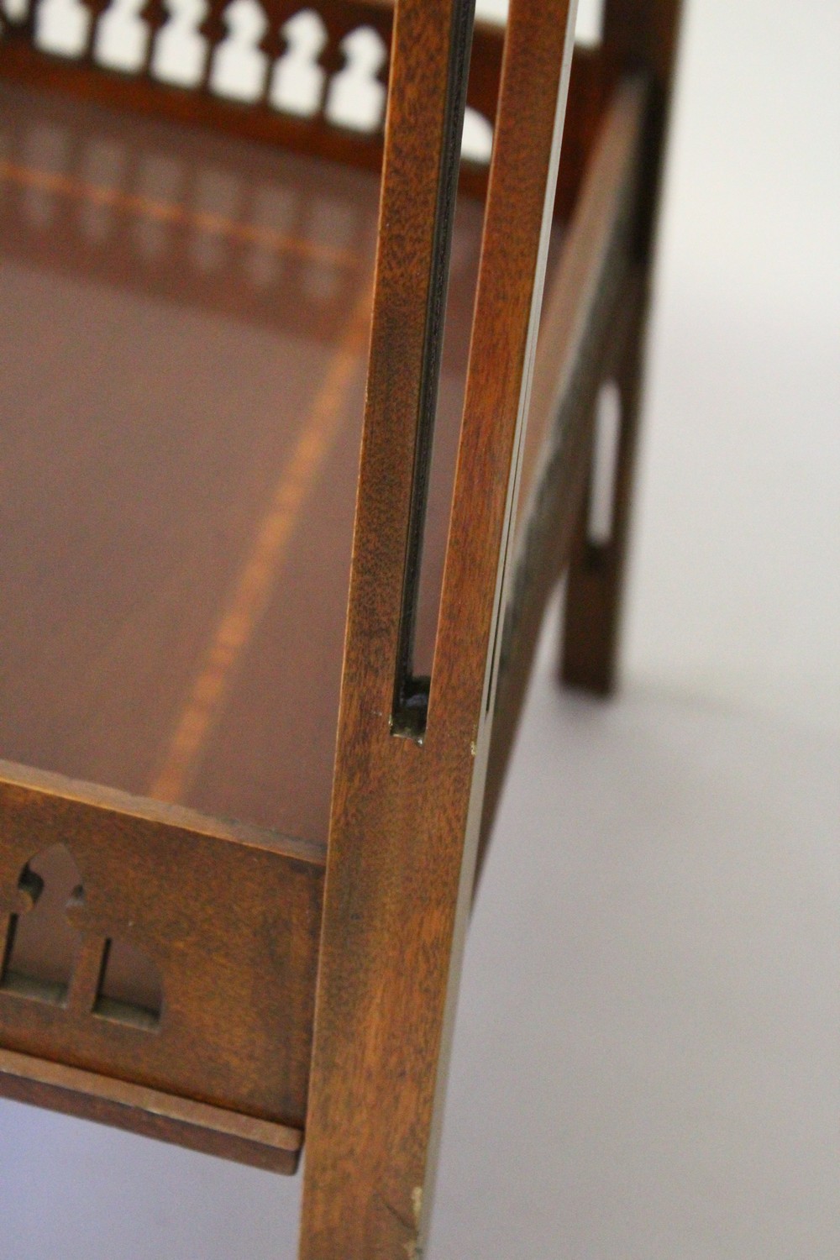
i need the depth for the arched cutout @ column 605, row 465
Answer:
41.4 in
Say whether the spot at column 736, row 507 is located less than 80 in from the camera that shot this. Answer yes or no.
Answer:
yes
In three-dimensional space, how far apart are the spot at column 213, row 250 and the arched cutout @ column 605, row 465?
Answer:
7.3 in
how far apart the spot at column 394, row 739 and the spot at column 736, row 507
Answer:
26.8 in
what is distance of the spot at column 394, row 739 to the camera
Answer:
24.8 in
depth of the spot at column 213, row 250
Answer:
37.9 in
How far is the spot at column 429, row 1004 from me, looking through this camera?
Answer:
25.8 in
